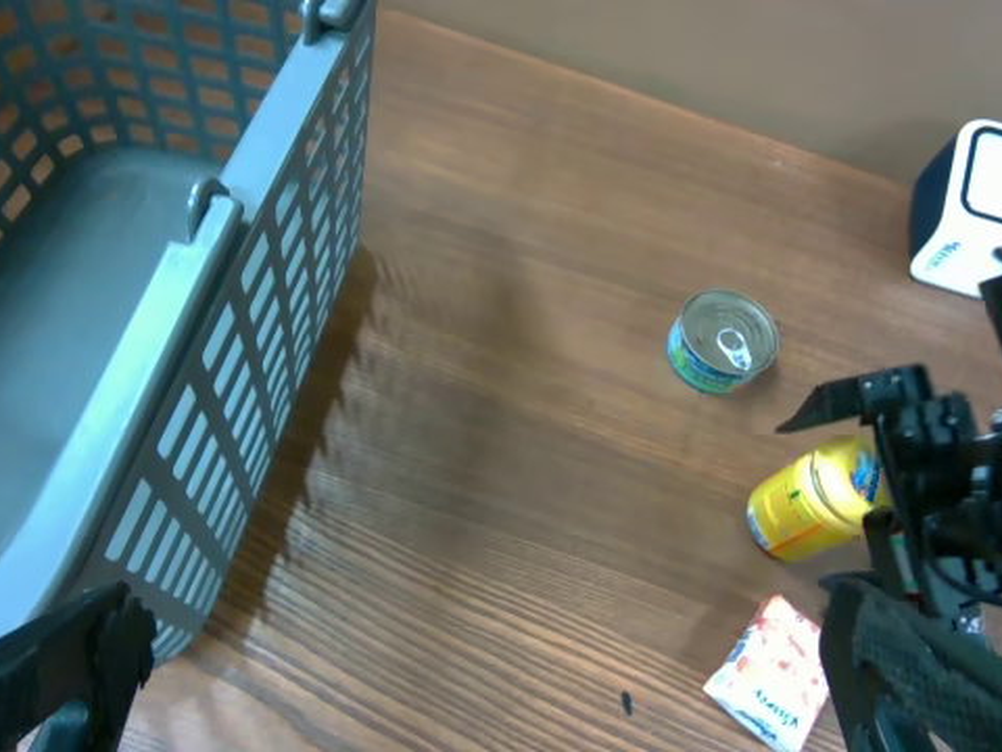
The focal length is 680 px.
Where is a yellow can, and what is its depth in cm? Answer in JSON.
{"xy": [815, 502], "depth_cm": 39.2}
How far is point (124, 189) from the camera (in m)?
0.509
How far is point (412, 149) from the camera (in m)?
0.603
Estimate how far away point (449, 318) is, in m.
0.520
